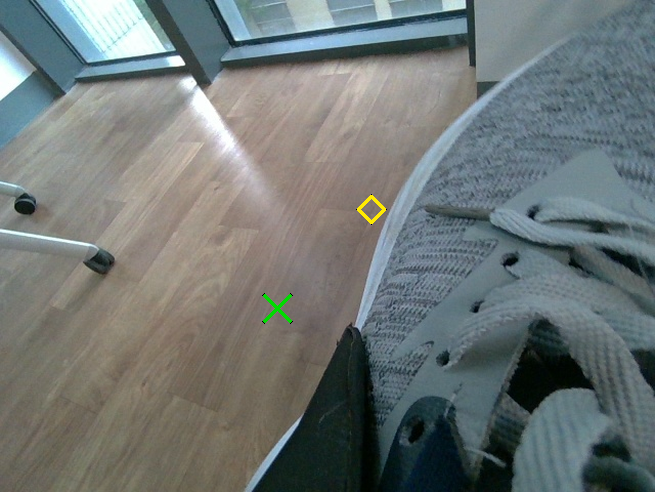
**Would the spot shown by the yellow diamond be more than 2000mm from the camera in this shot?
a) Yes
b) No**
b

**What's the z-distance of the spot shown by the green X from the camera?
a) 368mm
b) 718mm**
b

